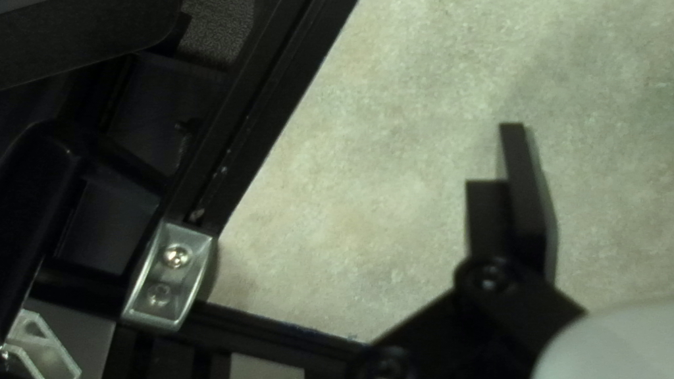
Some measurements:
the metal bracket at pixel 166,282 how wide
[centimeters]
Somewhere near 2.0 centimeters.

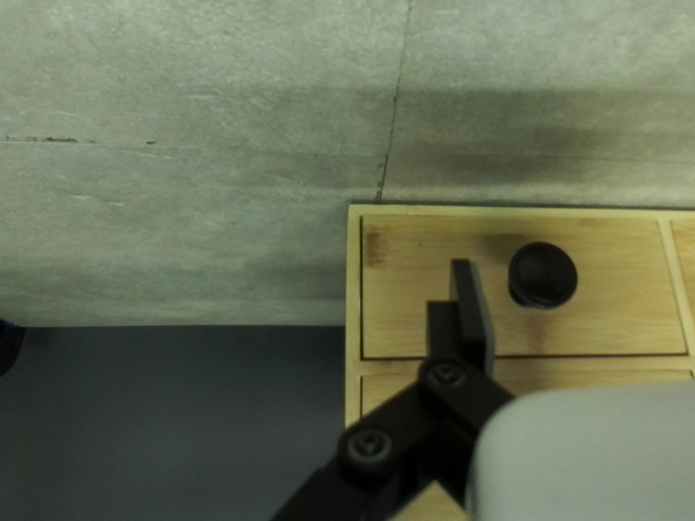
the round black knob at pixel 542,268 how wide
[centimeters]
Somewhere near 3.0 centimeters.

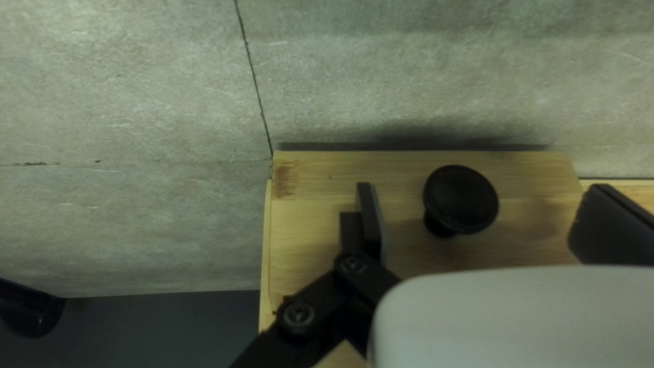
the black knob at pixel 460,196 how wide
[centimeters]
Somewhere near 3.2 centimeters.

